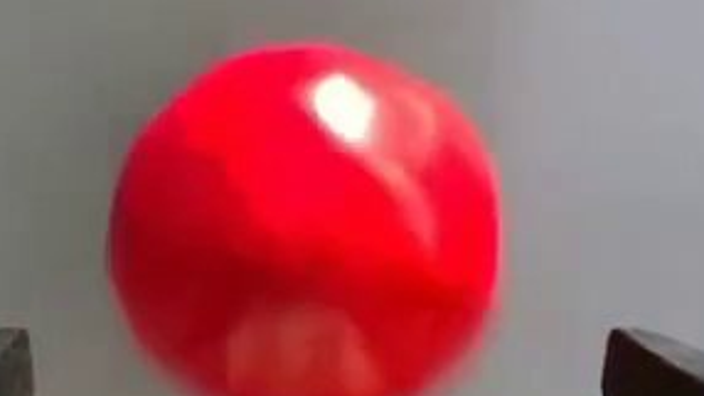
<question>For this image, determine the depth of pixel <156, 175>. Tell me briefly.</question>
<answer>Maybe 148 mm.</answer>
<question>Which one is deeper in the image, pixel <333, 392> or pixel <656, 188>? Tell me briefly.</question>
<answer>Pixel <656, 188> is the farther one.</answer>
<question>Tell me the distance from the camera to pixel <308, 151>. Tell me briefly.</question>
<answer>I'd estimate 146 mm.</answer>
<question>Which one is closer to the lens, pixel <281, 163> or pixel <525, 362>, in this image? Tell me briefly.</question>
<answer>Closer: pixel <281, 163></answer>
<question>How far into the scene is pixel <523, 286>, counting from the camera? Tell me briefly.</question>
<answer>About 194 mm from the camera.</answer>
<question>What's the 3D distance pixel <281, 163> to pixel <656, 188>? Tell me briefly.</question>
<answer>The distance is about 100 mm.</answer>
